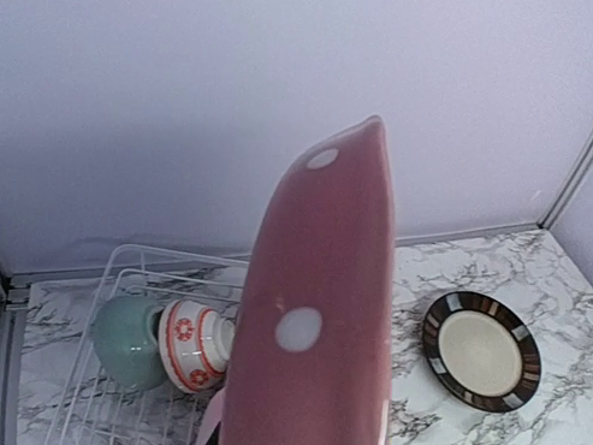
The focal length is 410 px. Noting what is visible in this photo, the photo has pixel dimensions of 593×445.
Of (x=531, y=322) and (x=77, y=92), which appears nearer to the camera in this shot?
(x=77, y=92)

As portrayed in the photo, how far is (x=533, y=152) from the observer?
729 millimetres

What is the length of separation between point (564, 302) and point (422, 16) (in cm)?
63.2

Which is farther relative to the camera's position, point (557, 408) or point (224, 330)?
point (557, 408)

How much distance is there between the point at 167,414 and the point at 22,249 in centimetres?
33.5

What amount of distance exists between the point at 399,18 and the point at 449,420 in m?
0.541

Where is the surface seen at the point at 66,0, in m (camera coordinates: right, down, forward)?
(-0.237, -0.234, 0.333)

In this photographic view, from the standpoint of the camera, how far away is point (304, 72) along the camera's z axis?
0.484m

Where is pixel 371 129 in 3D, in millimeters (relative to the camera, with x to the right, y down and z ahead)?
(16, -19, 83)

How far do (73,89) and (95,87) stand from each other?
0.026 metres

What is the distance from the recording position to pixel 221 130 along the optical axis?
505mm

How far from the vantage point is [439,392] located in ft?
1.724

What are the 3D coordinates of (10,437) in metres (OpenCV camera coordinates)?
(-0.351, 0.267, 0.365)

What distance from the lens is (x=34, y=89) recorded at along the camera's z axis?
0.382 metres

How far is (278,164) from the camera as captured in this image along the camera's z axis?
1.861 feet

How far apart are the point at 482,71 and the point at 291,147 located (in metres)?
0.325

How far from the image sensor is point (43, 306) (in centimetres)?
50.2

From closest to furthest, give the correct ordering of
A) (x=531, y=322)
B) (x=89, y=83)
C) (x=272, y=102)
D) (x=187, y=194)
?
1. (x=89, y=83)
2. (x=272, y=102)
3. (x=187, y=194)
4. (x=531, y=322)

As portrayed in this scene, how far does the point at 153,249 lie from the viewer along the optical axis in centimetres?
57.7

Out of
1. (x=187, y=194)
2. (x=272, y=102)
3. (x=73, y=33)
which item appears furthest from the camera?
(x=187, y=194)

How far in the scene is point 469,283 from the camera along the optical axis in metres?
0.705

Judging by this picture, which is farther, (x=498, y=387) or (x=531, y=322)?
(x=531, y=322)

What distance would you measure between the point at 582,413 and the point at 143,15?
0.861 metres
